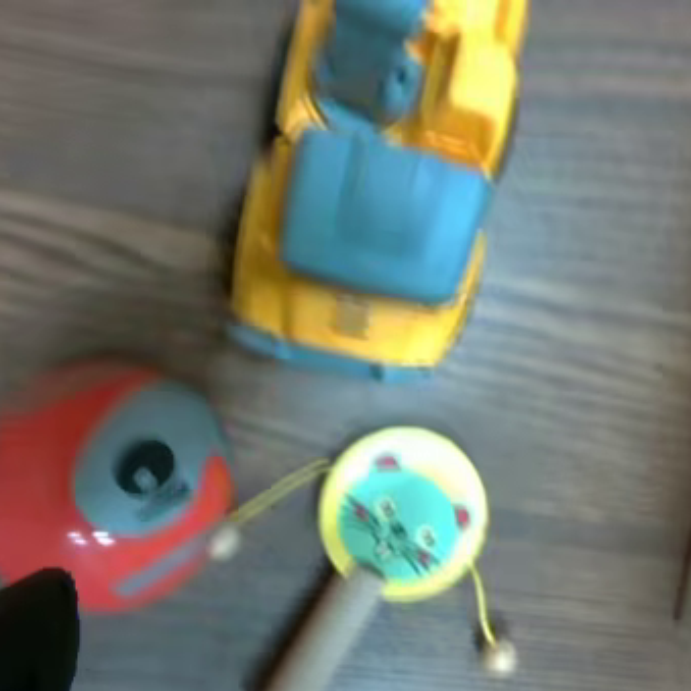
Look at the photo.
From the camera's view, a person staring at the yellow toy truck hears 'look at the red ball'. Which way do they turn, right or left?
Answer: Left.
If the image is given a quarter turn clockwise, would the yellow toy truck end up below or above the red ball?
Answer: Below.
